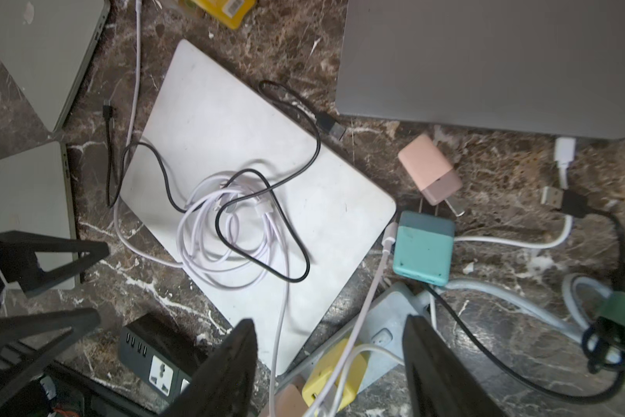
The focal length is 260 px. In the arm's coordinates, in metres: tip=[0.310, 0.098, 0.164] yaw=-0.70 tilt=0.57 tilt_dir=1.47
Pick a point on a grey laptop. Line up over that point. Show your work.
Grey laptop: pixel (505, 30)
Spot straight below the gripper: (384, 249)
Gap right in the image ≈ 0.086 m
Gap up in the image ≈ 0.156 m
Image right, in the arm's axes = (cos(yaw), sin(yaw)) = (cos(-0.70), sin(-0.70)) = (0.765, -0.644)
Image up, in the arm's axes = (-sin(yaw), cos(yaw)) = (0.644, 0.765)
Move = gap right × image right + gap up × image up = 0.086 × (0.765, -0.644) + 0.156 × (0.644, 0.765) = (0.166, 0.064) m
Target = tip + move = (0.310, 0.098) + (0.166, 0.064) = (0.476, 0.162) m
Length of the move = √(0.166² + 0.064²) = 0.178 m
Lined up already (within 0.02 m)? 0.178 ≥ 0.02, so no
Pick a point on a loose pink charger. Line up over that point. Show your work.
Loose pink charger: pixel (428, 168)
Spot straight below the gripper: (384, 249)
Gap right in the image ≈ 0.033 m
Gap up in the image ≈ 0.060 m
Image right, in the arm's axes = (cos(yaw), sin(yaw)) = (cos(-0.70), sin(-0.70)) = (0.765, -0.644)
Image up, in the arm's axes = (-sin(yaw), cos(yaw)) = (0.644, 0.765)
Move = gap right × image right + gap up × image up = 0.033 × (0.765, -0.644) + 0.060 × (0.644, 0.765) = (0.064, 0.025) m
Target = tip + move = (0.310, 0.098) + (0.064, 0.025) = (0.374, 0.123) m
Length of the move = √(0.064² + 0.025²) = 0.069 m
Lined up already (within 0.02 m)? 0.069 ≥ 0.02, so no
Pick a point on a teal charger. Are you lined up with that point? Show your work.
Teal charger: pixel (424, 248)
Spot straight below the gripper: (384, 249)
Gap right in the image ≈ 0.031 m
Gap up in the image ≈ 0.004 m
Image right, in the arm's axes = (cos(yaw), sin(yaw)) = (cos(-0.70), sin(-0.70)) = (0.765, -0.644)
Image up, in the arm's axes = (-sin(yaw), cos(yaw)) = (0.644, 0.765)
Move = gap right × image right + gap up × image up = 0.031 × (0.765, -0.644) + 0.004 × (0.644, 0.765) = (0.026, -0.017) m
Target = tip + move = (0.310, 0.098) + (0.026, -0.017) = (0.336, 0.081) m
Length of the move = √(0.026² + (-0.017)²) = 0.031 m
Lined up (within 0.02 m)? 0.031 ≥ 0.02, so no
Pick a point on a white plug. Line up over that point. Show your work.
White plug: pixel (565, 149)
Spot straight below the gripper: (384, 249)
Gap right in the image ≈ 0.124 m
Gap up in the image ≈ 0.073 m
Image right, in the arm's axes = (cos(yaw), sin(yaw)) = (cos(-0.70), sin(-0.70)) = (0.765, -0.644)
Image up, in the arm's axes = (-sin(yaw), cos(yaw)) = (0.644, 0.765)
Move = gap right × image right + gap up × image up = 0.124 × (0.765, -0.644) + 0.073 × (0.644, 0.765) = (0.142, -0.024) m
Target = tip + move = (0.310, 0.098) + (0.142, -0.024) = (0.452, 0.074) m
Length of the move = √(0.142² + (-0.024)²) = 0.144 m
Lined up already (within 0.02 m)? 0.144 ≥ 0.02, so no
